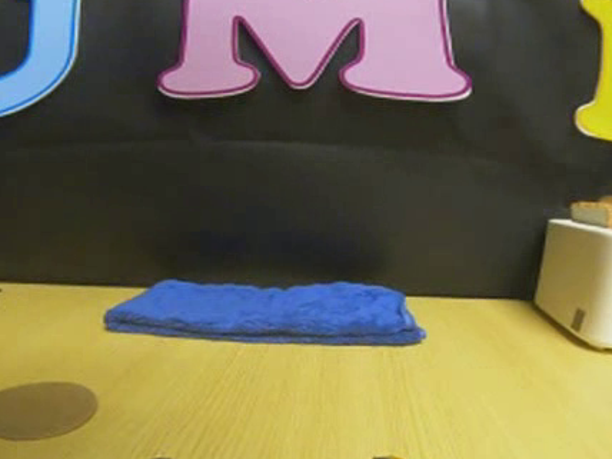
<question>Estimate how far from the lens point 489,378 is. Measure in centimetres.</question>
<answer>approximately 36.8 cm</answer>
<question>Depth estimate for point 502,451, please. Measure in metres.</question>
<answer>approximately 0.246 m</answer>
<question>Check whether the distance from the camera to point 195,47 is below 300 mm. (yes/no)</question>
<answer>no</answer>
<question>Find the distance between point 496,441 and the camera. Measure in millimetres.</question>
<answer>approximately 260 mm</answer>
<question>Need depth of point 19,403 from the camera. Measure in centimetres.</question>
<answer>approximately 28.7 cm</answer>
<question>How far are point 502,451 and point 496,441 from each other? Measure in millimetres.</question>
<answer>approximately 14 mm</answer>
